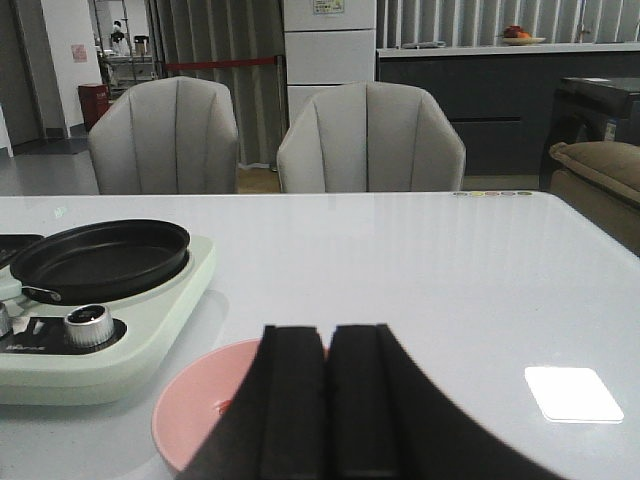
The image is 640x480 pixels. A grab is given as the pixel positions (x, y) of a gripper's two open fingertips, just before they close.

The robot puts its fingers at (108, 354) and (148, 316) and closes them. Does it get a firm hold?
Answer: No

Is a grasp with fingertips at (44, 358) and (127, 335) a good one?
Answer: No

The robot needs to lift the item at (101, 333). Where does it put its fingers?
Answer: [[50, 342], [128, 322]]

